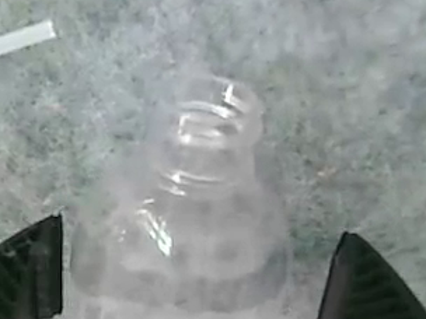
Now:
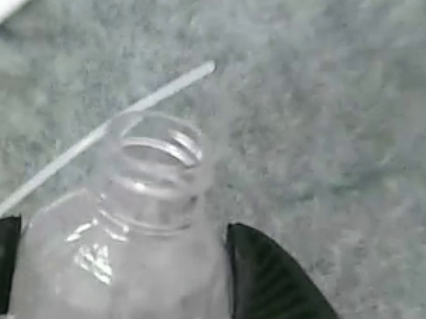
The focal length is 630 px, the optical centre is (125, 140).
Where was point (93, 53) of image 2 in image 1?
out of view
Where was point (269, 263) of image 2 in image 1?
on the gripper
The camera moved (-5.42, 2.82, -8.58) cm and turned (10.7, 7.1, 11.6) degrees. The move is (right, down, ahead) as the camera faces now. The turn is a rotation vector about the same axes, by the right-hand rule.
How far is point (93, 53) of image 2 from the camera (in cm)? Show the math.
Match in image 1: out of view, so can't triangulate
Depth: about 20.7 cm
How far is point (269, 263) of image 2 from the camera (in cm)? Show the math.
Match in image 1: it moves with the camera, so can't triangulate
Depth: about 12.0 cm
